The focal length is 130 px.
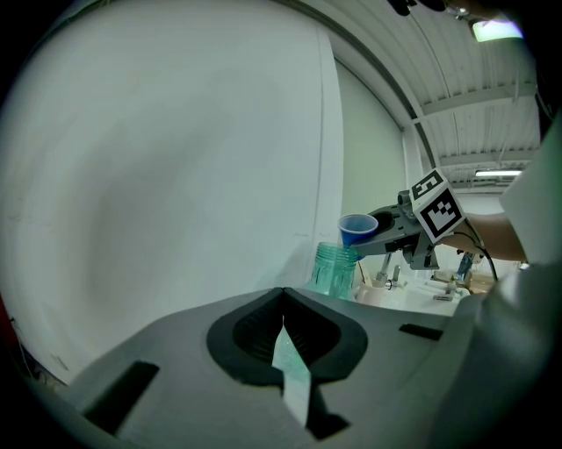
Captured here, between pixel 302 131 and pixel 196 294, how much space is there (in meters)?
0.44

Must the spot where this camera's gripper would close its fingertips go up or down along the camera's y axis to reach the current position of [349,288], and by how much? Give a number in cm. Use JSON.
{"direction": "down", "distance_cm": 4.6}

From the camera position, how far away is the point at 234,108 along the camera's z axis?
0.22 m

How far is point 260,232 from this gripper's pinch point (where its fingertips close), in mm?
163

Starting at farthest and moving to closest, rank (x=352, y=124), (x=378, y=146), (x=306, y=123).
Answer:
(x=378, y=146), (x=352, y=124), (x=306, y=123)

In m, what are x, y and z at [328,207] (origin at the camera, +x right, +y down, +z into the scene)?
(0.127, -0.043, 0.340)

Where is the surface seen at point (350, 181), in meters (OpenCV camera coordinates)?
(0.345, -0.206, 0.597)

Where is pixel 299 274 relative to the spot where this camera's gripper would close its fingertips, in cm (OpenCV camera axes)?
(3.7, 7.2, 19.7)

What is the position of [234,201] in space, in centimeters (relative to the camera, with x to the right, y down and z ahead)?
(-8.8, -4.1, 23.7)

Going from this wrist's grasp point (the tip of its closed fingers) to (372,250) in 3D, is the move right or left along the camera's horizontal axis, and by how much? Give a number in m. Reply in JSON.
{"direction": "right", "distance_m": 0.140}

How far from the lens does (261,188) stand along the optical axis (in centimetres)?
25.9

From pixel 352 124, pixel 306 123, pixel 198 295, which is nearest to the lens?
pixel 198 295

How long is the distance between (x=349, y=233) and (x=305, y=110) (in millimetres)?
350

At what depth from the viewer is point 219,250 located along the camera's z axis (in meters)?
0.23

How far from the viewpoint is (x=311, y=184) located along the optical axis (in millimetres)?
313

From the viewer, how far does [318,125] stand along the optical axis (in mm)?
322

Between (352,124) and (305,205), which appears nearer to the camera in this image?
(305,205)

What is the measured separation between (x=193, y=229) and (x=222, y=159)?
0.459 feet

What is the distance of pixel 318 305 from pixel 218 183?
0.24 metres

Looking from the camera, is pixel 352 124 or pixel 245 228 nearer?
pixel 245 228

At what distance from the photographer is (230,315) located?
0.06 metres

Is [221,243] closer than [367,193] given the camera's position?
Yes

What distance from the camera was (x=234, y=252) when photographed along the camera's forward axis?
0.24m

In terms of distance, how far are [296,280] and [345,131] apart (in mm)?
758

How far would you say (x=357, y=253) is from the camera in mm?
205

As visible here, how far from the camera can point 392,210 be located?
20.5cm

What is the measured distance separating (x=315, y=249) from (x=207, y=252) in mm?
245
